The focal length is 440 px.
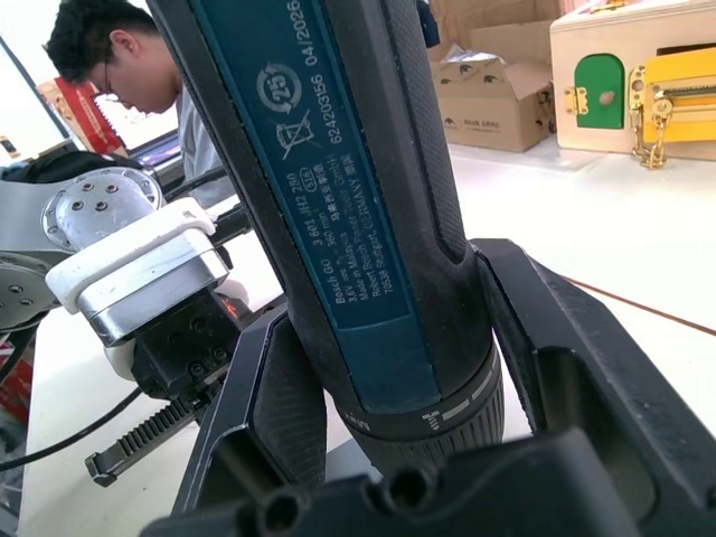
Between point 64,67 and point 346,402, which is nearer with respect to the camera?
point 346,402

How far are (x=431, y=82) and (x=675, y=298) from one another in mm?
264

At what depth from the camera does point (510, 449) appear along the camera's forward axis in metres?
0.048

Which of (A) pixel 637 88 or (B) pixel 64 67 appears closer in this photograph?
(A) pixel 637 88

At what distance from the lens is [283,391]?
71 millimetres

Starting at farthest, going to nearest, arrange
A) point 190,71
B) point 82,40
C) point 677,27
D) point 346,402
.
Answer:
point 82,40, point 677,27, point 346,402, point 190,71

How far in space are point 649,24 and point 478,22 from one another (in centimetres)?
23.0

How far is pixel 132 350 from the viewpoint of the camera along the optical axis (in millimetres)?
142

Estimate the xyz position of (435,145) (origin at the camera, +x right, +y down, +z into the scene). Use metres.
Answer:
(0.011, -0.017, 0.063)

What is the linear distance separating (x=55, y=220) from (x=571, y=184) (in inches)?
14.76

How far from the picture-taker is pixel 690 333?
0.233 meters

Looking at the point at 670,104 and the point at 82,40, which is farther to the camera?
the point at 82,40

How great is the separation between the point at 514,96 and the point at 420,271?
1.381ft

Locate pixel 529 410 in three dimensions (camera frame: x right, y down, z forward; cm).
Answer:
(2.5, 2.1, 6.4)

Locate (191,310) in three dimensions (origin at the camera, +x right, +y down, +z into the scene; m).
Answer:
(-0.054, 0.014, 0.141)

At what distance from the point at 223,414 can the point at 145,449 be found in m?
0.109

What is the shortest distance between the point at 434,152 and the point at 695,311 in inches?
10.17

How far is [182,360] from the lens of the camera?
0.140 m

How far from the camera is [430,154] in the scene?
2.47 inches

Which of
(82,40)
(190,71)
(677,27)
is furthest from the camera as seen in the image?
(82,40)

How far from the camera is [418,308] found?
6.8cm

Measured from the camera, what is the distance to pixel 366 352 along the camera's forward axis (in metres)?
0.072

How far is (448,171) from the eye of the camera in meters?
0.066
